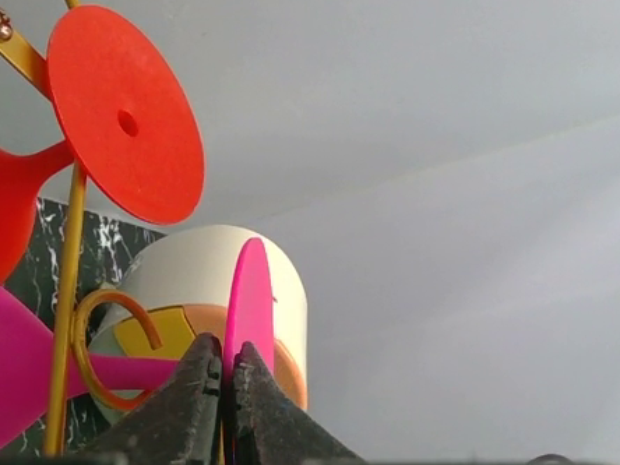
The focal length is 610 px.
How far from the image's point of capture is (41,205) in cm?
69.1

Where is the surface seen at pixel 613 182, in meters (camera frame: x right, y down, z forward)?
(0.439, -0.071, 0.944)

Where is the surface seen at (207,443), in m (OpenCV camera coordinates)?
(-0.014, 0.028, 0.077)

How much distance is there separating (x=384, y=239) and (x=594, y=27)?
1.448 ft

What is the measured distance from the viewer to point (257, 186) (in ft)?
2.95

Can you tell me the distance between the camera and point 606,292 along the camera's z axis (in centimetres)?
91.7

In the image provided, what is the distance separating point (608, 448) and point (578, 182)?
387mm

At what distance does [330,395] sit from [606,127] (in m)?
0.59

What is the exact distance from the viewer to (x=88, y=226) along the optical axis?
0.77 metres

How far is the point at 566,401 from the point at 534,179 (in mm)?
333

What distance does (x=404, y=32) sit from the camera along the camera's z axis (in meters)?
0.60

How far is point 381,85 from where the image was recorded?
0.69m

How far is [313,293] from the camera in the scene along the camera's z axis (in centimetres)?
104.0

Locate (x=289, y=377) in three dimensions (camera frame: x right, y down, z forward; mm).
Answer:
(-22, 150, 618)

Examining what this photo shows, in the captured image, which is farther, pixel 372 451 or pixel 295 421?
pixel 372 451

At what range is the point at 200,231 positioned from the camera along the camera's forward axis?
2.321ft

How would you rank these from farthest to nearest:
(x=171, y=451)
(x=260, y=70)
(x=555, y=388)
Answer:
(x=555, y=388) > (x=260, y=70) > (x=171, y=451)

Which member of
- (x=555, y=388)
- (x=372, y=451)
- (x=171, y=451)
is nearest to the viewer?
(x=171, y=451)

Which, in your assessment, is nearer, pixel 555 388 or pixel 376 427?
pixel 555 388

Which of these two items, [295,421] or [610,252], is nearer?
[295,421]

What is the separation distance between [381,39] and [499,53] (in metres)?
0.16

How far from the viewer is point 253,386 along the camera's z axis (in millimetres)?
100

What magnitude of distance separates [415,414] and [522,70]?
53.2cm
